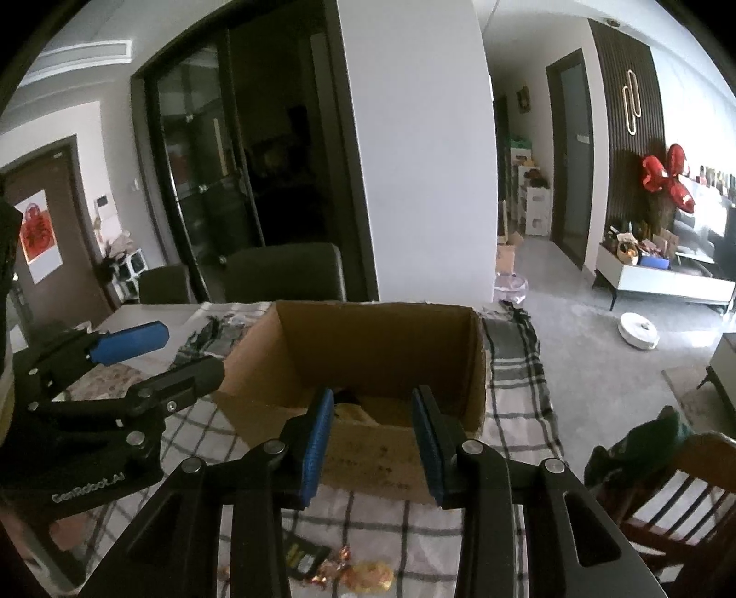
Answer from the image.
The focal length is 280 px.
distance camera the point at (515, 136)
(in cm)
308.3
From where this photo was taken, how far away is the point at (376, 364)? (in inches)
13.2
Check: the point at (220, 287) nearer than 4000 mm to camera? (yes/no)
Yes.
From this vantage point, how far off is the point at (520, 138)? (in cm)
298.9
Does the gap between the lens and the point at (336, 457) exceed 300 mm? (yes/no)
No.
